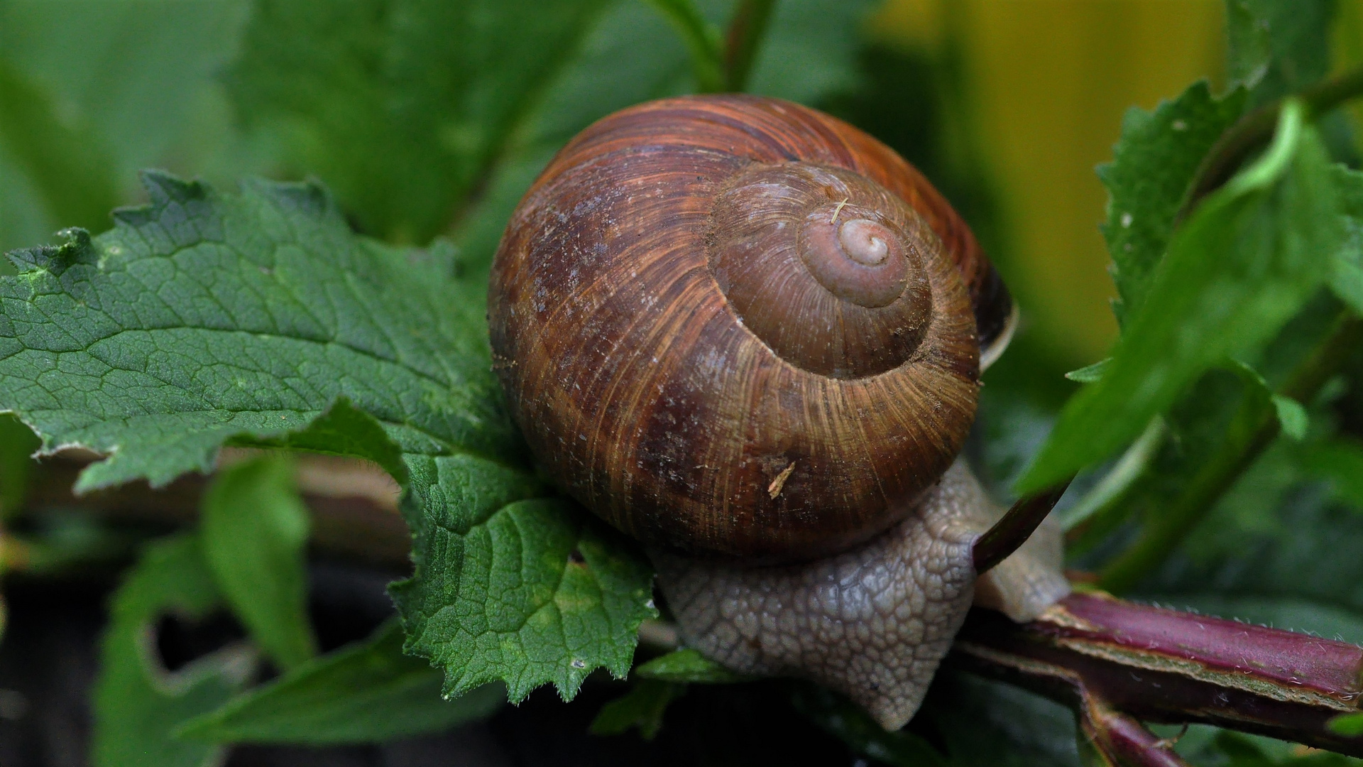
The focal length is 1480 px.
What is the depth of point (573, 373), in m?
0.119
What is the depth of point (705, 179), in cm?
12.3
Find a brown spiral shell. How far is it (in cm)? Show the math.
Pixel: (742, 325)
Endpoints: (496, 256), (975, 399)
Size in the image = √((975 − 496)² + (399 − 256)²) = 500 px
Actual size ≈ 4.1 cm
Depth = focal length × actual size / size in the image = 1480 × 4.1 / 500 = 12.1 cm
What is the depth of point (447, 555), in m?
0.117
